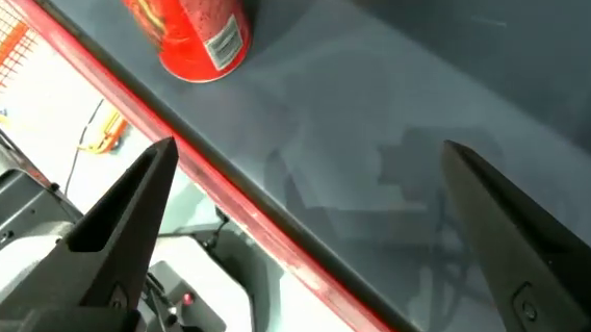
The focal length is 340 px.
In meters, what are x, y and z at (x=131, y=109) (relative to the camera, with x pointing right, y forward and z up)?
(-0.126, 0.256, 0.043)

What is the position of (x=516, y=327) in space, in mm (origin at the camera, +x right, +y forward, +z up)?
(53, 84, -39)

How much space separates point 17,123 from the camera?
1286 mm

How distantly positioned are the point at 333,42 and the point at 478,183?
0.175 metres

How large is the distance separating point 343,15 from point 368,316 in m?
0.205

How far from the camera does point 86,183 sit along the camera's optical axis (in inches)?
48.19

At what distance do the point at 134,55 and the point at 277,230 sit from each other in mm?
173

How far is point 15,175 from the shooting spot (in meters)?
0.362

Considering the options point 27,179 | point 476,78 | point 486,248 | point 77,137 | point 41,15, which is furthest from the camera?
point 77,137

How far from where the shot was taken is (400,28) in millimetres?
241

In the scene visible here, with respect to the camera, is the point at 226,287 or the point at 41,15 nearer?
the point at 41,15

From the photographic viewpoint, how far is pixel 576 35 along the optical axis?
22.8 cm

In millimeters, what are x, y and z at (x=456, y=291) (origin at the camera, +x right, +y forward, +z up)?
(91, 196, -72)

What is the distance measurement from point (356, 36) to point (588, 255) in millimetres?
202

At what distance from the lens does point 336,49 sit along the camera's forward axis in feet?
0.794

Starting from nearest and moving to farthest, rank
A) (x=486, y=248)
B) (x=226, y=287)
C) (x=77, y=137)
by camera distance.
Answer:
(x=486, y=248) < (x=226, y=287) < (x=77, y=137)

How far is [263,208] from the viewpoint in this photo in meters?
0.219

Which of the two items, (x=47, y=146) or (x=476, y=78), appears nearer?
(x=476, y=78)

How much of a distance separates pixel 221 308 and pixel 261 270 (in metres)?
0.159

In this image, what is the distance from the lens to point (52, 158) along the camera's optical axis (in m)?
1.251

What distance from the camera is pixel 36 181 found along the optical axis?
0.371 m

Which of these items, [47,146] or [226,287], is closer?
[226,287]

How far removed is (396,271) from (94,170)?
4.281 ft
